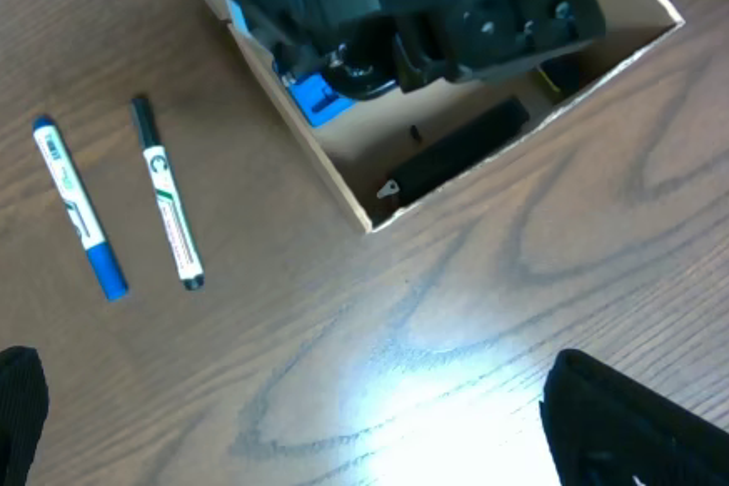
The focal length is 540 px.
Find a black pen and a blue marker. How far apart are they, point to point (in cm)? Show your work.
Black pen: at (169, 199), depth ≈ 36.7 cm
Blue marker: at (45, 134), depth ≈ 38.0 cm
Difference across the image ≈ 10.1 cm
Depth difference = 38.0 − 36.7 = 1.3 cm
Distance = √(difference across the image² + depth difference²) = √(10.1² + 1.3²) = 10.2 cm
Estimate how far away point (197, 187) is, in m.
0.382
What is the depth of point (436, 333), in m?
0.356
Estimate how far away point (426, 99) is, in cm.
37.1
